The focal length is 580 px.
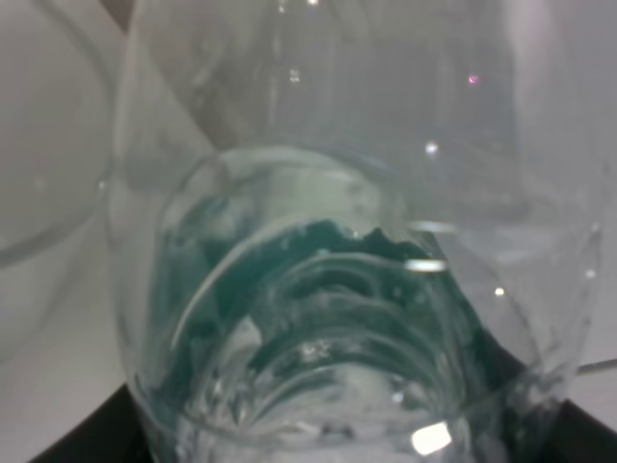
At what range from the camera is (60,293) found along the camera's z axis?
7.97 inches

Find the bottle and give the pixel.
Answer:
[318, 318]

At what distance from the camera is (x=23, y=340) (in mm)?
192

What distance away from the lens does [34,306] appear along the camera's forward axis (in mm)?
198

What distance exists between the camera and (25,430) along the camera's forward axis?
183 mm

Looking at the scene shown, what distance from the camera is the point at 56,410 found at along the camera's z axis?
18.8 cm

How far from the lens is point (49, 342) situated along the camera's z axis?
0.195m

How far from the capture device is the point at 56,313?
200 millimetres

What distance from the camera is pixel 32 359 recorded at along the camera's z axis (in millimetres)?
191
